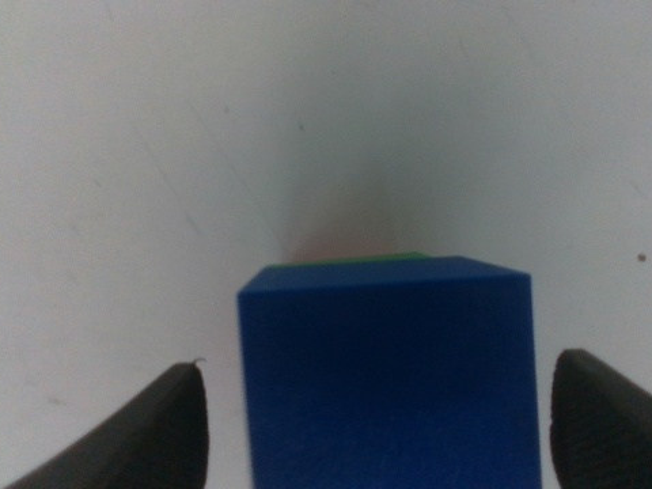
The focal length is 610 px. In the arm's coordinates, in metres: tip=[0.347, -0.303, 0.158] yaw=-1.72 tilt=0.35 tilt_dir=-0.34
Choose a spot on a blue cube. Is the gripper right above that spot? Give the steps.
Blue cube: pixel (387, 374)
Where the gripper would land: (378, 374)
Gap right in the picture ≈ 0.002 m
Gap up in the picture ≈ 0.000 m
Picture right, in the arm's axes = (cos(yaw), sin(yaw)) = (cos(-1.72), sin(-1.72)) = (-0.149, -0.989)
Picture up, in the arm's axes = (-sin(yaw), cos(yaw)) = (0.989, -0.149)
Move = gap right × picture right + gap up × picture up = 0.002 × (-0.149, -0.989) + 0.000 × (0.989, -0.149) = (0.000, -0.002) m
New position = tip + move = (0.347, -0.303) + (0.000, -0.002) = (0.347, -0.305) m
Length of the move = √(0.000² + (-0.002)²) = 0.002 m
Lined up (within 0.02 m)? 0.002 < 0.02, so yes
